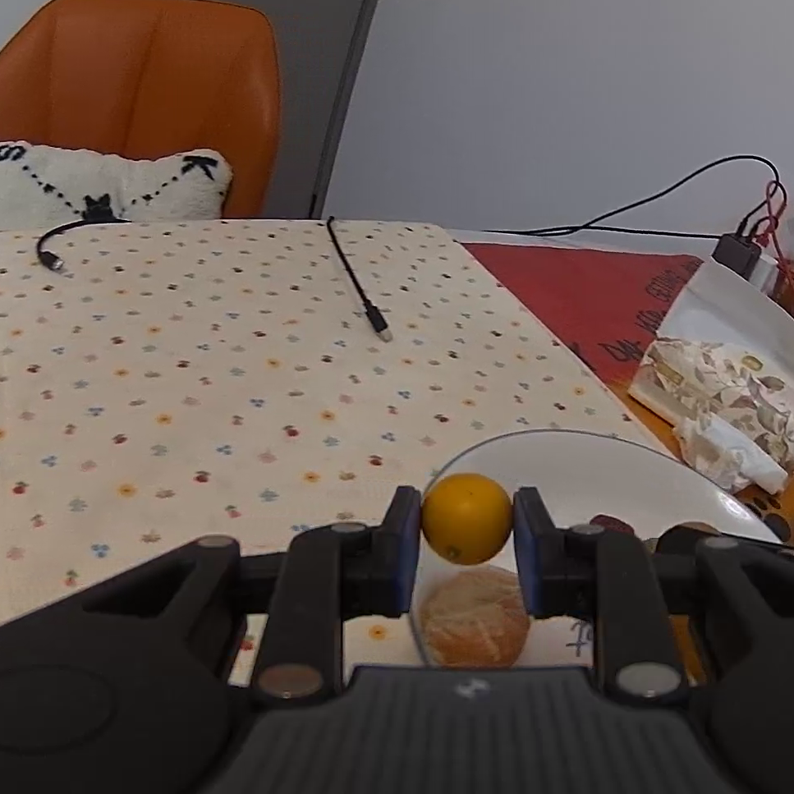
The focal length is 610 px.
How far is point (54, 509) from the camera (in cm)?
21.0
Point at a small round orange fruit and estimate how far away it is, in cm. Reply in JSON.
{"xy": [467, 517], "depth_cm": 14.4}
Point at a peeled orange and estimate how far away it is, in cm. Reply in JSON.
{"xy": [475, 618], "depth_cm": 19.9}
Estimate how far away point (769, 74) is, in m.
0.753
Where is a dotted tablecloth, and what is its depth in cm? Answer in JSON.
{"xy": [108, 383], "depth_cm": 28.3}
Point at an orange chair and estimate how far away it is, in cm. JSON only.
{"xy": [133, 88], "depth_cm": 71.0}
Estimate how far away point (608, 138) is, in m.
1.006
